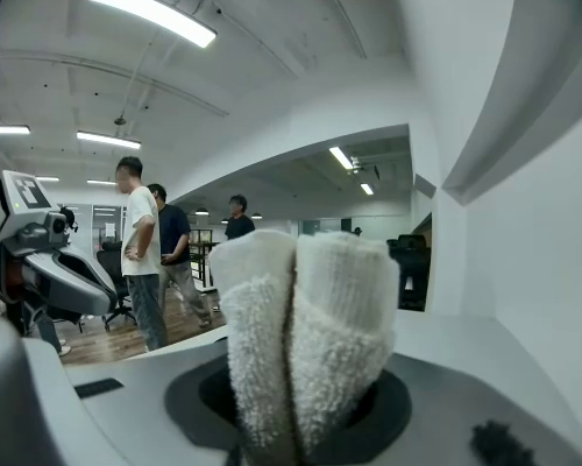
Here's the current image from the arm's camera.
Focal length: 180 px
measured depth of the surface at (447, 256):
1.0 m
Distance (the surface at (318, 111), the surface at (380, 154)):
1.9 m
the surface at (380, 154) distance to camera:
3.1 m
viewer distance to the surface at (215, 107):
2.7 m
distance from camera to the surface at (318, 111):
1.8 m
